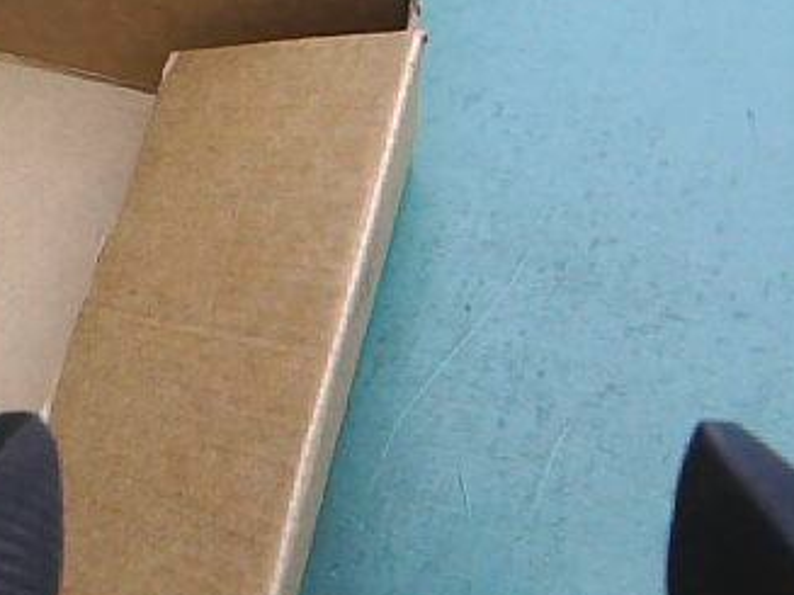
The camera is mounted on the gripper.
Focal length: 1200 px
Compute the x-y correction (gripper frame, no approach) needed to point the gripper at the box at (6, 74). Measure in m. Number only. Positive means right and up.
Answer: [-0.124, -0.040]
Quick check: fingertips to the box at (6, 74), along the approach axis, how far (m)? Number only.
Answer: 0.308
